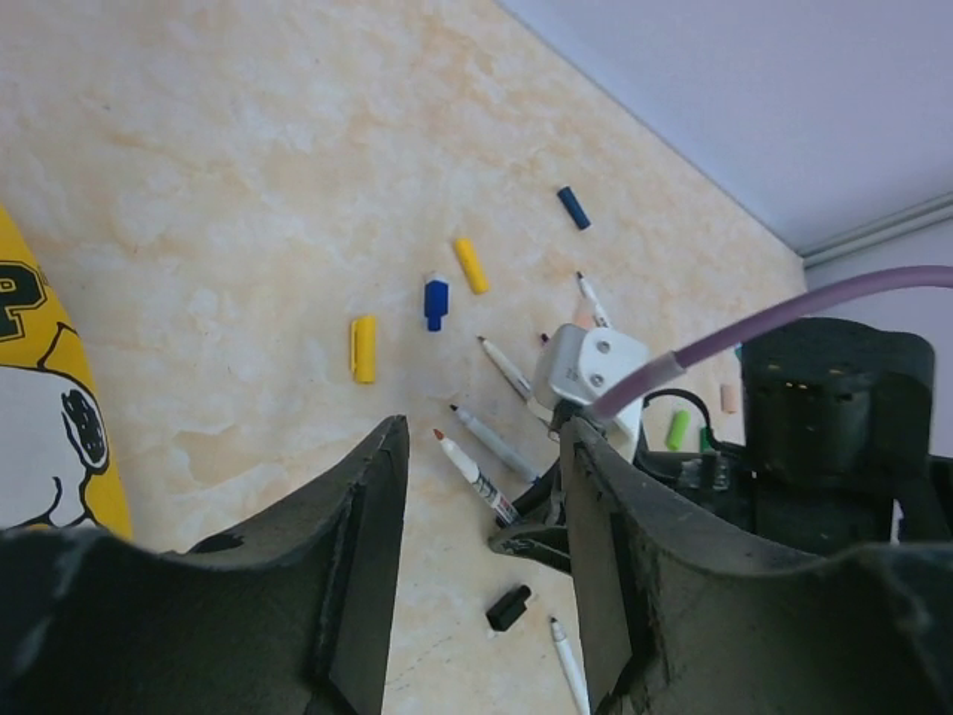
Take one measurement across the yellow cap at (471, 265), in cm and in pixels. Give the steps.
Physical size ≈ 4.2 cm
Endpoints: (460, 238), (482, 292)
Size in pixels = √((482 - 460)² + (292 - 238)²) = 58 px
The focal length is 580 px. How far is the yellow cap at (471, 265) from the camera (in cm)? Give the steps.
Depth = focal length · physical size / size in pixels = 580 · 4.2 / 58 = 42.0 cm
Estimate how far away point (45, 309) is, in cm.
23.1
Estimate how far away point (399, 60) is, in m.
0.442
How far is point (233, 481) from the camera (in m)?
0.290
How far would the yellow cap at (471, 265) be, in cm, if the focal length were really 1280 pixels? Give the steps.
Depth = focal length · physical size / size in pixels = 1280 · 4.2 / 58 = 92.7 cm
